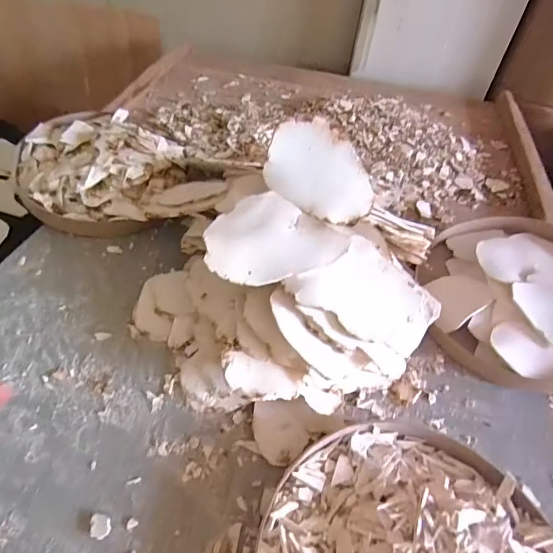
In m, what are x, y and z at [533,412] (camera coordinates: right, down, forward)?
(0.345, 0.182, 0.574)

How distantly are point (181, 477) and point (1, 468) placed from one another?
0.628ft

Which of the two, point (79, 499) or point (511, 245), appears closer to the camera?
point (79, 499)

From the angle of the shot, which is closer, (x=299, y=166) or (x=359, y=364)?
(x=359, y=364)

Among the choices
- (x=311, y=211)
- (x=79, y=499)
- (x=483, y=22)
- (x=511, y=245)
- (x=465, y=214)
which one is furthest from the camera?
(x=483, y=22)

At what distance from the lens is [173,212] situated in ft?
2.07

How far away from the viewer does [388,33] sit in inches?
44.83

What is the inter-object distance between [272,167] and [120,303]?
297mm

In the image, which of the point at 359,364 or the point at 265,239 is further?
the point at 265,239

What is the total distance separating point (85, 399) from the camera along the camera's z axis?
51.4cm

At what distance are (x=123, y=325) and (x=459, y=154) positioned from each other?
76.9 cm

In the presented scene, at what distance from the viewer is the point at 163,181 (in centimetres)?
73.8

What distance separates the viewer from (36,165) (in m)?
0.73

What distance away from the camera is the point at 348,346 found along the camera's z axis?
471 millimetres

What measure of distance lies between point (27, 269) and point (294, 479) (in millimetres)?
493

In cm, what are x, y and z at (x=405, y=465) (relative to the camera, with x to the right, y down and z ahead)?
(14.4, 21.2, 47.8)

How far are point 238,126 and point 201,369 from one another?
1.932 feet

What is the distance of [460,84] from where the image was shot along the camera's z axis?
119.9 centimetres

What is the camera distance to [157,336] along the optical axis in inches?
23.02

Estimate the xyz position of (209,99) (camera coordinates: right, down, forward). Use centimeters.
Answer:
(-17.2, -45.2, 106.7)

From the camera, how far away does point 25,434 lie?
47.8cm

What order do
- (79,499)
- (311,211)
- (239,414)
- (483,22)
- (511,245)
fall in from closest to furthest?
(79,499) < (239,414) < (311,211) < (511,245) < (483,22)

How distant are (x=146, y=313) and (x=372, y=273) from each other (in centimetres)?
31.7
